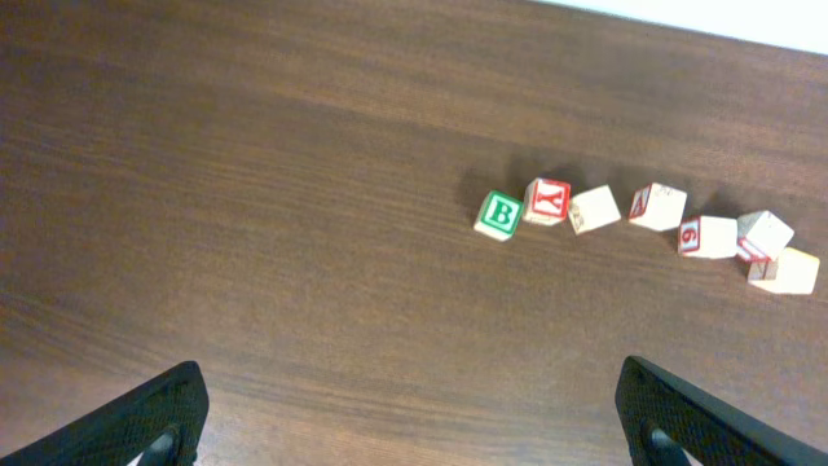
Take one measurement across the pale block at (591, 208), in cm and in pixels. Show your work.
Physical span ≈ 3.1 cm
Opposite edges: (585, 192), (599, 226)
Span in the image = √((599 − 585)² + (226 − 192)²) = 37 px
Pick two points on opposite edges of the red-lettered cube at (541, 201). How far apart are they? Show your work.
Physical span ≈ 3.6 cm
Opposite edges: (524, 199), (568, 205)
Span in the image = √((568 − 524)² + (205 − 199)²) = 44 px
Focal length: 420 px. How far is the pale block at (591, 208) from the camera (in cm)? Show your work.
Distance = focal length × physical span ÷ span in the image = 420 × 3.1 ÷ 37 = 35.2 cm
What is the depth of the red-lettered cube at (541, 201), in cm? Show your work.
Distance = focal length × physical span ÷ span in the image = 420 × 3.6 ÷ 44 = 34.4 cm
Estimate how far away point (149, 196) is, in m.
0.38
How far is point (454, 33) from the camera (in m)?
0.41
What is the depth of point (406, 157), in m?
0.39
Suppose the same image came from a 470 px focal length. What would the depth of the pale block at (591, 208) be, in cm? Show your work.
Distance = focal length × physical span ÷ span in the image = 470 × 3.1 ÷ 37 = 39.4 cm
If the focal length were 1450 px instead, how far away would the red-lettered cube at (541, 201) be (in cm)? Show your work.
Distance = focal length × physical span ÷ span in the image = 1450 × 3.6 ÷ 44 = 118.6 cm
